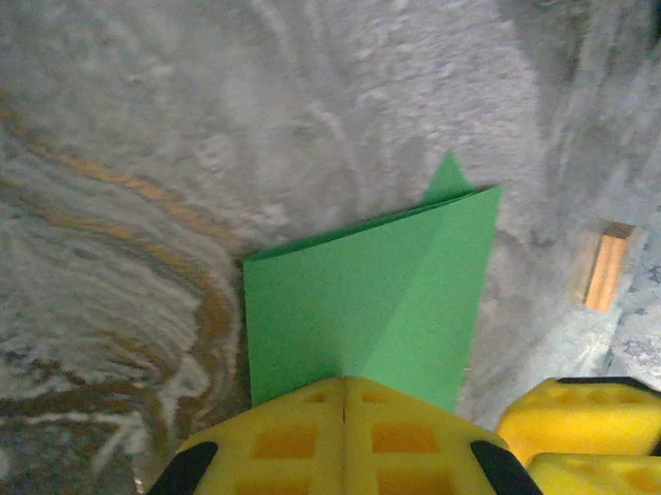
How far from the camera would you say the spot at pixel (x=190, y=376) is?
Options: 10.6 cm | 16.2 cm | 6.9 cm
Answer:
6.9 cm
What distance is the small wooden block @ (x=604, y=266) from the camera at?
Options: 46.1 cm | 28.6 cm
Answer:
28.6 cm
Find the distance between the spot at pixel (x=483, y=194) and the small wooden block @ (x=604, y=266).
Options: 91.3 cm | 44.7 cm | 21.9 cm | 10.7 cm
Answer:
21.9 cm
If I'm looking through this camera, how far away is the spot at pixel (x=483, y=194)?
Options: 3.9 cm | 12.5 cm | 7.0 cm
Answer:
12.5 cm
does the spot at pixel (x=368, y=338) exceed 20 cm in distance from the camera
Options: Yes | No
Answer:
No
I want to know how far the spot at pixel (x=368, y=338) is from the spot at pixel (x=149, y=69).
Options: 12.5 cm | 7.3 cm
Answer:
7.3 cm
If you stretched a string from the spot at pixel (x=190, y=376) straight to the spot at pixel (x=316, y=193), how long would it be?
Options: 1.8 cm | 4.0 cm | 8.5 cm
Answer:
4.0 cm
